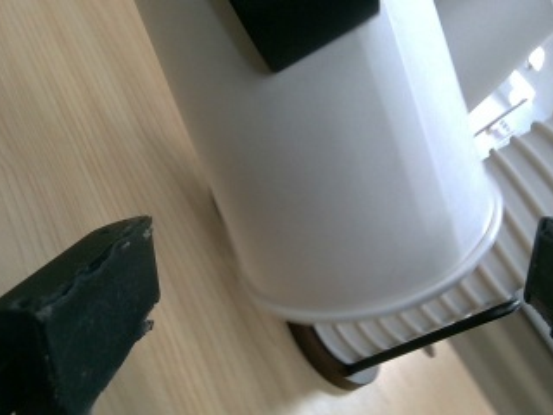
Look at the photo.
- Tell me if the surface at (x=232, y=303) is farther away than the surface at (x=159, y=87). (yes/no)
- No.
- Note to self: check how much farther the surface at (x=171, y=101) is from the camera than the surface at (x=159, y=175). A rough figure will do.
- Roughly 7 cm.
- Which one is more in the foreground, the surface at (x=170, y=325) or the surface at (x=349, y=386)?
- The surface at (x=170, y=325).
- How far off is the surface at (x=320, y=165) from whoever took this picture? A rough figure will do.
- Roughly 7 cm.
